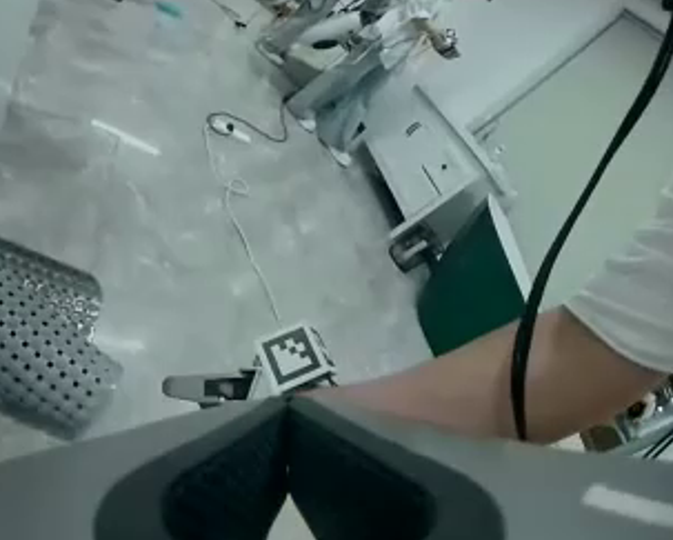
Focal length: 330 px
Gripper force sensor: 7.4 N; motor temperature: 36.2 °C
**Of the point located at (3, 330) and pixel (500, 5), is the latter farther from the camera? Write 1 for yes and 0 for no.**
1

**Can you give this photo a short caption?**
Gripper view of a room with an outstretched arm

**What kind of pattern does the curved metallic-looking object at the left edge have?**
It is covered in rows of small dark holes or dots.

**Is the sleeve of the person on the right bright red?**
No, the sleeve is white or pale grey.

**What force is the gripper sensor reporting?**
The gripper force sensor reports 7.4 N.

